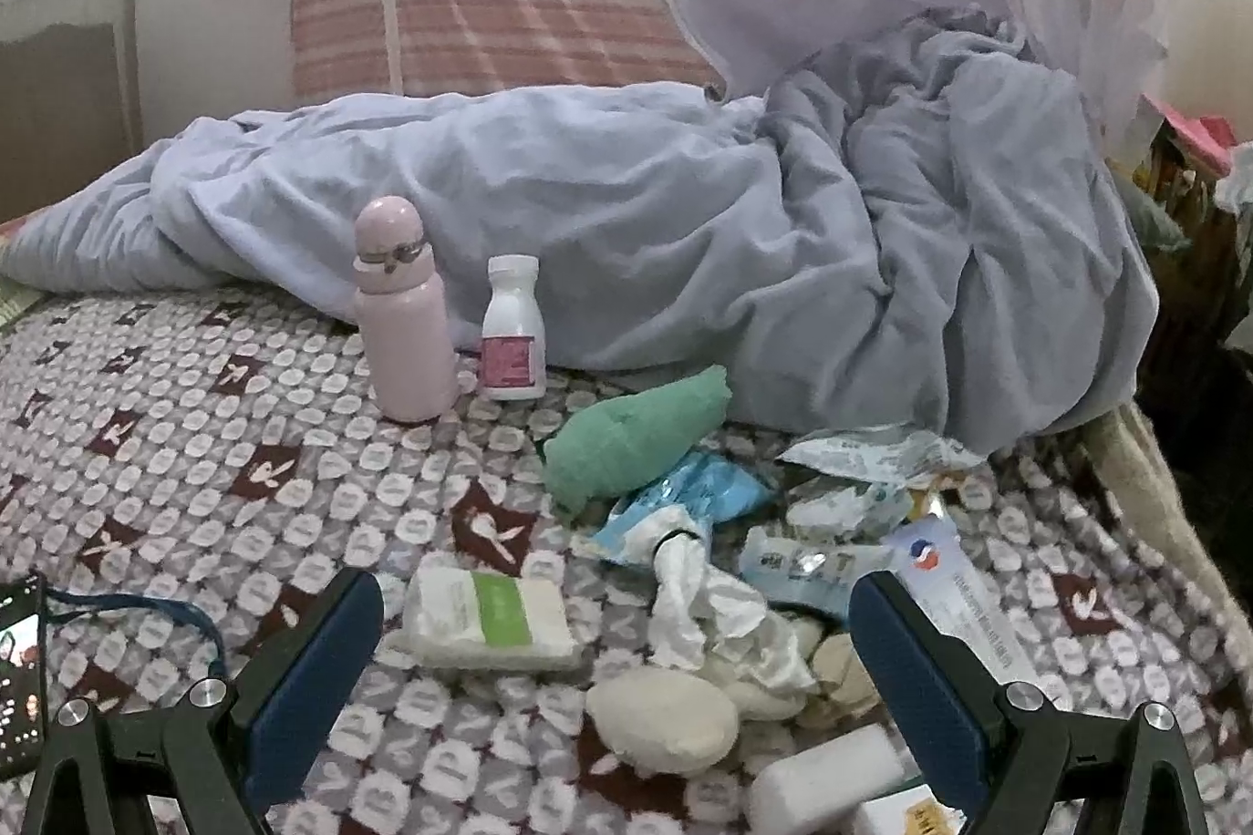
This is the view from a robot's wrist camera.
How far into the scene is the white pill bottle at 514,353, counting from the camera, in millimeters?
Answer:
403 mm
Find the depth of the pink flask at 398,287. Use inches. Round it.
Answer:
14 in
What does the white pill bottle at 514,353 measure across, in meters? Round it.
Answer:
0.05 m
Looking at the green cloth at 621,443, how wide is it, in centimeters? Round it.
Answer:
5 cm
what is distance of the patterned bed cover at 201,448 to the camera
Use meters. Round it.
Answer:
0.36 m
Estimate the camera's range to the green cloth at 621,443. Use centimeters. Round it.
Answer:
33 cm
